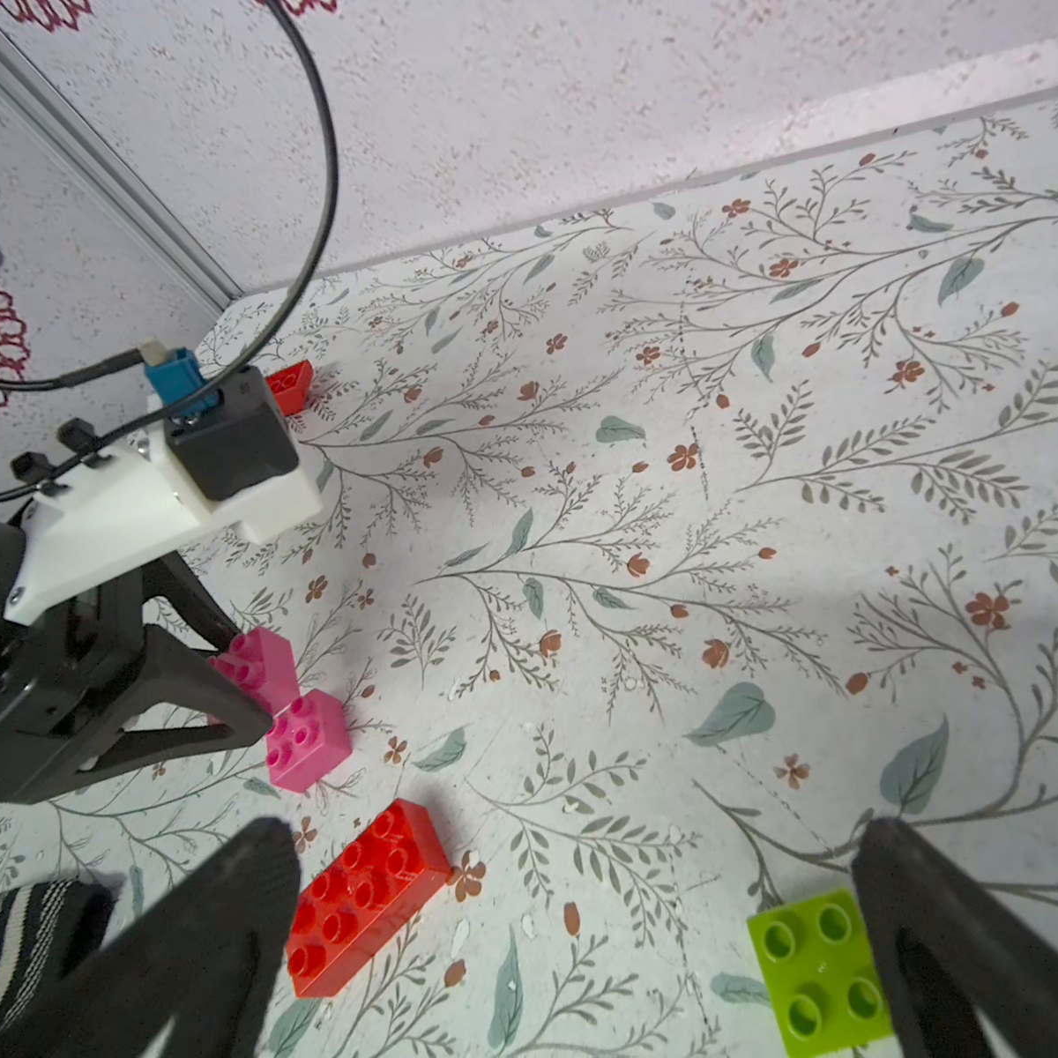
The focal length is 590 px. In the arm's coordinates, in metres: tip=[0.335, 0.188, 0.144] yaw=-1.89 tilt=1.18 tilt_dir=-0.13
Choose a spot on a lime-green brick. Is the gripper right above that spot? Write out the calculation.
Lime-green brick: at (814, 972)
Spot straight below the gripper: (751, 941)
Error right in the image ~ 0.020 m
Error up in the image ~ -0.009 m
Image right, in the arm's axes = (cos(yaw), sin(yaw)) = (cos(-1.89), sin(-1.89)) = (-0.314, -0.949)
Image up, in the arm's axes = (-sin(yaw), cos(yaw)) = (0.949, -0.314)
Move = error right * image right + error up * image up = 0.020 * (-0.314, -0.949) + (-0.009) * (0.949, -0.314) = (-0.015, -0.016) m
Goal = tip + move = (0.335, 0.188) + (-0.015, -0.016) = (0.320, 0.172) m
Length of the move = sqrt((-0.015)**2 + (-0.016)**2) = 0.022 m
Lined up (within 0.02 m)? 0.022 >= 0.02, so no
